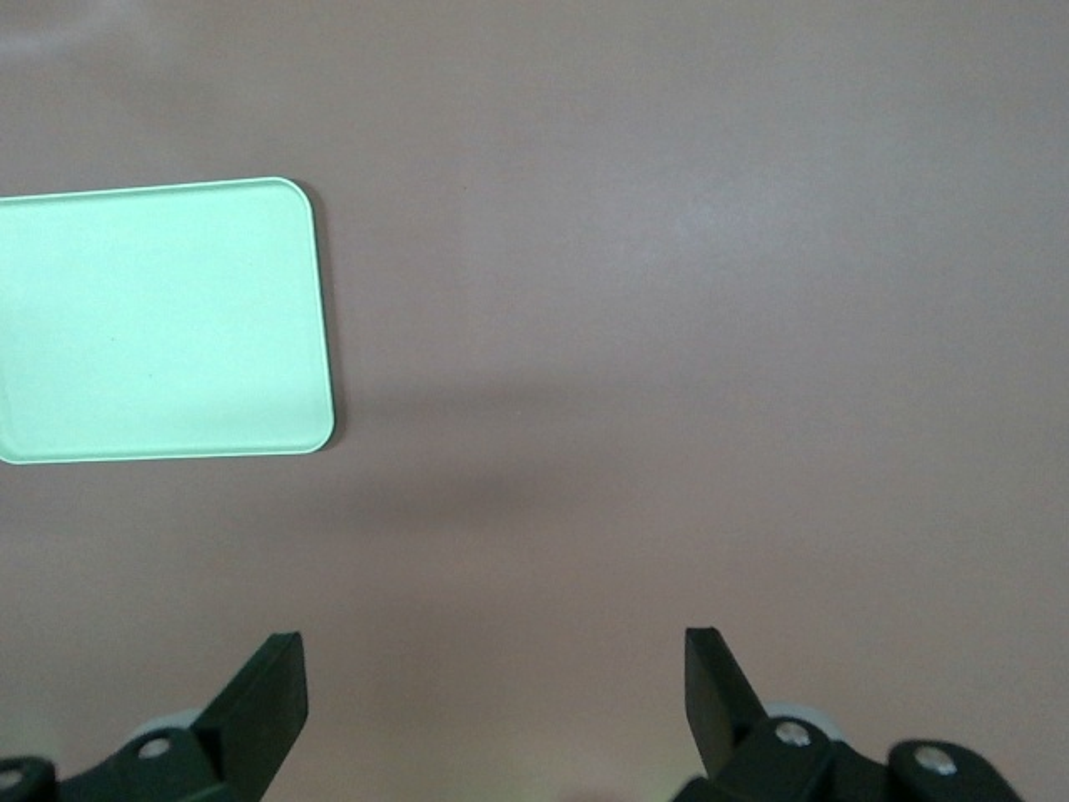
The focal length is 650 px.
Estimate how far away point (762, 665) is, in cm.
65.3
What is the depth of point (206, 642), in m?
0.70
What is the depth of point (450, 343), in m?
0.62
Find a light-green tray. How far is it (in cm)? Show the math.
Pixel: (161, 308)
Endpoints: (158, 188), (167, 457)
Size in the image = √((167 - 158)² + (457 - 188)²) = 269 px
Physical size ≈ 26.7 cm
Depth = focal length × physical size / size in the image = 650 × 26.7 / 269 = 64.5 cm
